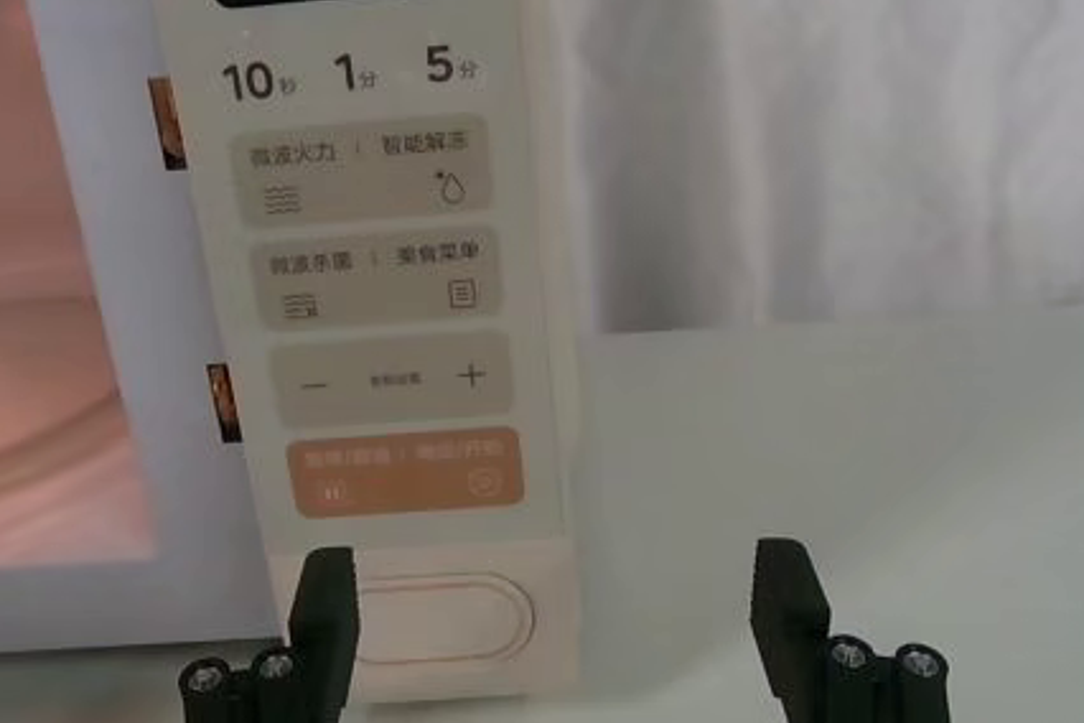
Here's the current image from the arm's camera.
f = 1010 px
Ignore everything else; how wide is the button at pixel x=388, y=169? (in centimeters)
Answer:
Approximately 2 centimeters
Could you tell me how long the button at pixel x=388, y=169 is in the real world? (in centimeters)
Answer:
Approximately 6 centimeters
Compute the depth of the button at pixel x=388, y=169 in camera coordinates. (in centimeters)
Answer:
Approximately 23 centimeters
